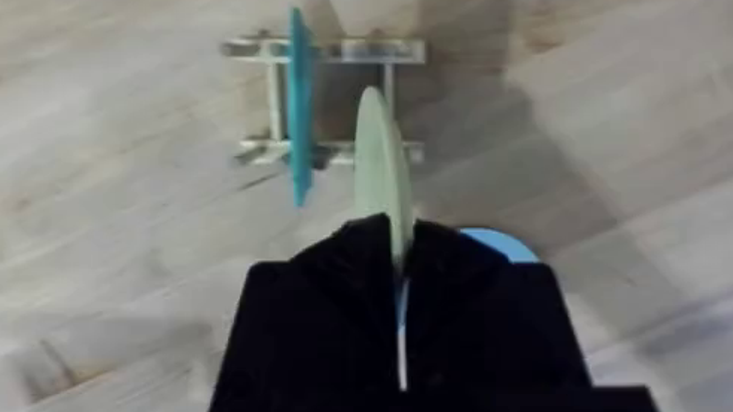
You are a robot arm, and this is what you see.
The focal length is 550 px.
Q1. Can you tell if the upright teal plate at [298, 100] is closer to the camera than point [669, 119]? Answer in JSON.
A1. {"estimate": true}

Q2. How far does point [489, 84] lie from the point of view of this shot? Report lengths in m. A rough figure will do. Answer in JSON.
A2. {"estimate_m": 0.37}

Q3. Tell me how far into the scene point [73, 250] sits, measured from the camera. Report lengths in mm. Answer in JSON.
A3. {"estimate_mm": 424}

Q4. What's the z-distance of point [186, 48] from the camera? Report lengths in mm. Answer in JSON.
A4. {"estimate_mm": 379}

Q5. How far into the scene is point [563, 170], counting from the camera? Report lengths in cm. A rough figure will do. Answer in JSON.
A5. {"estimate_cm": 38}

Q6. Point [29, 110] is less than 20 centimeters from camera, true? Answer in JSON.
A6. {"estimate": false}

